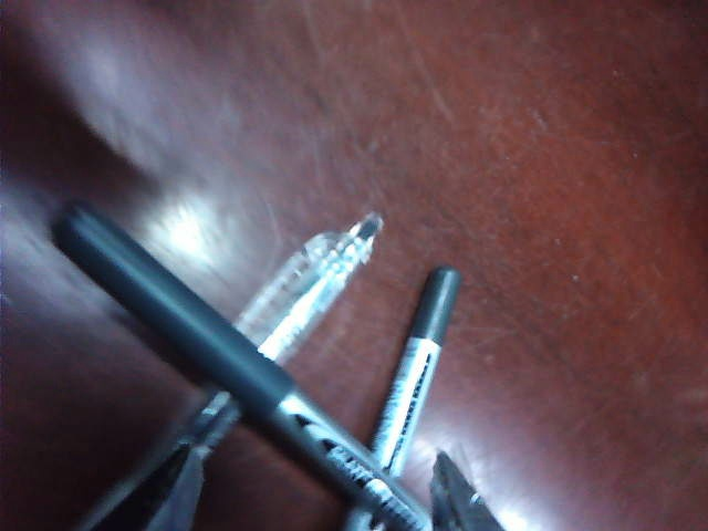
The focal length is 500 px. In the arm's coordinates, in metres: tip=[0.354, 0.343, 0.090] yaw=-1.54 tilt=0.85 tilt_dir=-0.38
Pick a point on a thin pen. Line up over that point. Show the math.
Thin pen: pixel (414, 375)
Where the gripper would land: (294, 449)
Offset right in the picture: about 0.035 m
Offset up in the picture: about 0.015 m
Picture right, in the arm's axes = (cos(yaw), sin(yaw)) = (cos(-1.54), sin(-1.54)) = (0.031, -1.000)
Picture up, in the arm's axes = (-sin(yaw), cos(yaw)) = (1.000, 0.031)
Move = offset right * picture right + offset up * picture up = 0.035 * (0.031, -1.000) + 0.015 * (1.000, 0.031) = (0.016, -0.035) m
Target = tip + move = (0.354, 0.343) + (0.016, -0.035) = (0.370, 0.308) m
Distance to move = sqrt(0.016^2 + (-0.035)^2) = 0.038 m
Lined up before moving (within 0.02 m)? 0.038 >= 0.02, so no
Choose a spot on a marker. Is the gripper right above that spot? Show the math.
Marker: pixel (210, 353)
Where the gripper would land: (294, 449)
Offset right in the picture: about -0.019 m
Offset up in the picture: about 0.019 m
Picture right, in the arm's axes = (cos(yaw), sin(yaw)) = (cos(-1.54), sin(-1.54)) = (0.031, -1.000)
Picture up, in the arm's axes = (-sin(yaw), cos(yaw)) = (1.000, 0.031)
Move = offset right * picture right + offset up * picture up = -0.019 * (0.031, -1.000) + 0.019 * (1.000, 0.031) = (0.018, 0.020) m
Target = tip + move = (0.354, 0.343) + (0.018, 0.020) = (0.372, 0.363) m
Distance to move = sqrt(0.018^2 + 0.020^2) = 0.027 m
Lined up (within 0.02 m)? 0.027 >= 0.02, so no
